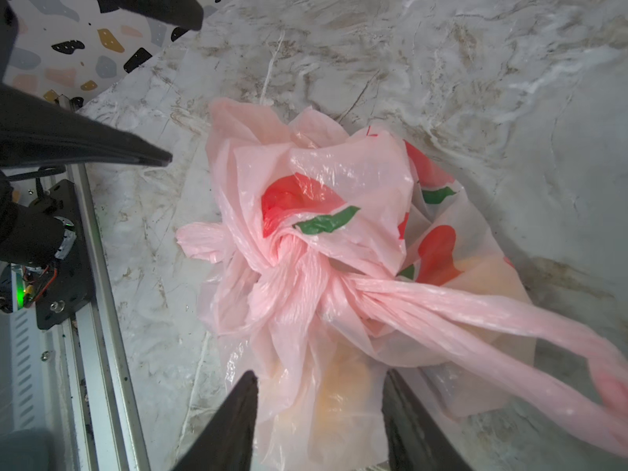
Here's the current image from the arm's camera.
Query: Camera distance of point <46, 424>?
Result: 28.2 cm.
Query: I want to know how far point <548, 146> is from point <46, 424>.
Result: 57.0 cm.
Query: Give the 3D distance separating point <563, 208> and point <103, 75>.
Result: 73.4 cm.
